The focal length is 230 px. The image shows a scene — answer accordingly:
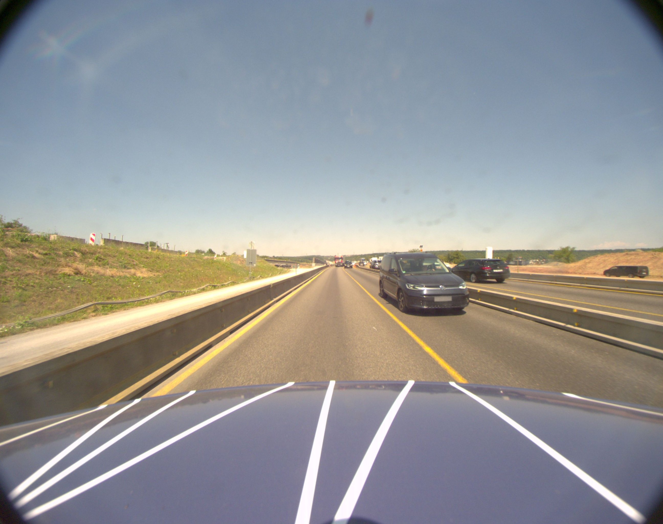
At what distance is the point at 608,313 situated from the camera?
255 inches

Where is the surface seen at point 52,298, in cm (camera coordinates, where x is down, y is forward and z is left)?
(144, 1005, 1213)

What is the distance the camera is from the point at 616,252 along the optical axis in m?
49.5

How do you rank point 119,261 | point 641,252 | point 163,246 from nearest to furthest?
point 119,261 → point 163,246 → point 641,252

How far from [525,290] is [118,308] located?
18421 mm

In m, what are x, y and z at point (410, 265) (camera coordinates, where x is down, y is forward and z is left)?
(0.02, 9.21, -3.08)

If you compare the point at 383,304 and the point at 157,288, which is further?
the point at 157,288

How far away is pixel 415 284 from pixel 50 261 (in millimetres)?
18679

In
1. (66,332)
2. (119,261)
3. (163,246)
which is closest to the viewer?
(66,332)

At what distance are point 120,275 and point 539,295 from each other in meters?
23.0

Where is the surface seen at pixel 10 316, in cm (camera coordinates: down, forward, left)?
(180, 812, 1126)

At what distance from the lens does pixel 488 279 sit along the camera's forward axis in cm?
1291

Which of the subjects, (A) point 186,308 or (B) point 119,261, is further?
(B) point 119,261

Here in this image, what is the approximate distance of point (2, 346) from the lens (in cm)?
558

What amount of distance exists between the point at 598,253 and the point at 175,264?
265 ft

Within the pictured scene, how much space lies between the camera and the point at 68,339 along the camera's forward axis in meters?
5.73

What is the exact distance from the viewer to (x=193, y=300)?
11459 mm

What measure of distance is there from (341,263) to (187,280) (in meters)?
60.6

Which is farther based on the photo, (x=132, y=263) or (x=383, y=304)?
(x=132, y=263)

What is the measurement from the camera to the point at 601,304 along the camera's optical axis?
759cm

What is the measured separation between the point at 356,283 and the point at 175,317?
461 inches

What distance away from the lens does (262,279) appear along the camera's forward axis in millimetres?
26436

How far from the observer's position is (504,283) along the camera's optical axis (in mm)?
14086
